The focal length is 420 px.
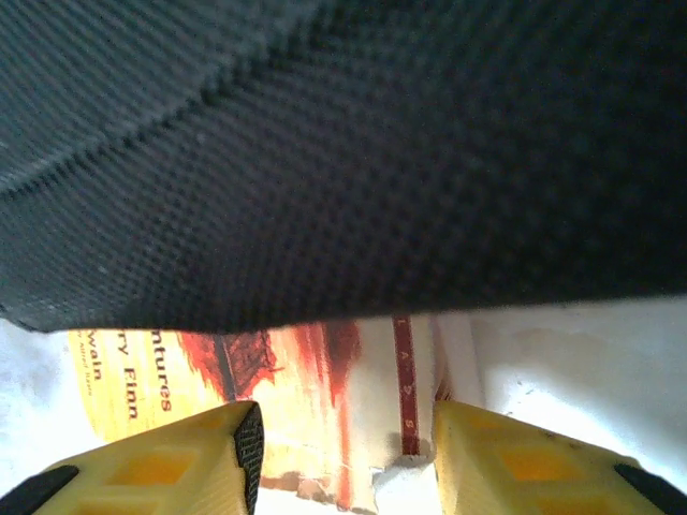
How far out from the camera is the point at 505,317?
10.1 centimetres

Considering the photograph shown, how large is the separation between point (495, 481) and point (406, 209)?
42mm

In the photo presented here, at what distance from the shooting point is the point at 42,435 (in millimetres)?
308

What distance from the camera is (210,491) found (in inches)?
2.47

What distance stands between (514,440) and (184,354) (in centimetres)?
11.0

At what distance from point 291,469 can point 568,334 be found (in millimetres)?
77

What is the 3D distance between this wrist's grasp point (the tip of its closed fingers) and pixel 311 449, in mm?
23

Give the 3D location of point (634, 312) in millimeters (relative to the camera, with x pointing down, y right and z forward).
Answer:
(11, 60, 87)

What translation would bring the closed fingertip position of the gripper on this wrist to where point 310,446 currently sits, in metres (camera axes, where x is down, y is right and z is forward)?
(0.013, -0.009, 0.017)

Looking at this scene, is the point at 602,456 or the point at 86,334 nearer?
the point at 602,456

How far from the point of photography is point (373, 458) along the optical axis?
0.326 feet

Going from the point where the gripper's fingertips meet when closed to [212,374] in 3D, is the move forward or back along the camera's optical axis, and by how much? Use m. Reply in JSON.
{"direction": "forward", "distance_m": 0.042}

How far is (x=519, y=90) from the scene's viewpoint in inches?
1.68

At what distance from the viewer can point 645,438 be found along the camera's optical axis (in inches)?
3.51

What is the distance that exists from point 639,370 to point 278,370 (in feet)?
0.281

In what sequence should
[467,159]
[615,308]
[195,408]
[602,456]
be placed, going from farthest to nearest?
[195,408] → [615,308] → [602,456] → [467,159]

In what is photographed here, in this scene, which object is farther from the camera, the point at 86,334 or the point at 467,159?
the point at 86,334

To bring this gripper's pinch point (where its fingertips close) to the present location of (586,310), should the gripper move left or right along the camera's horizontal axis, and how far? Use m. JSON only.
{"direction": "right", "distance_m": 0.052}

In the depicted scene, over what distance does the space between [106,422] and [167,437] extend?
0.130 m

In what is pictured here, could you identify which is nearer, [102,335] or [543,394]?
[543,394]

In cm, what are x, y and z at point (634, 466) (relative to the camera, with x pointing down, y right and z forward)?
(3.1, 4.4, 6.3)

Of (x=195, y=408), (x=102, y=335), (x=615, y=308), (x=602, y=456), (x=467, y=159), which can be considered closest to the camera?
(x=467, y=159)

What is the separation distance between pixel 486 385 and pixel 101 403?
160 mm

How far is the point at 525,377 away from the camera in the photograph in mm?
101

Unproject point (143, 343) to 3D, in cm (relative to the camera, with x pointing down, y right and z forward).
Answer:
(3.1, -7.5, 15.7)

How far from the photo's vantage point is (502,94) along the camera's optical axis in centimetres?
4.3

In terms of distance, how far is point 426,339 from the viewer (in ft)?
0.302
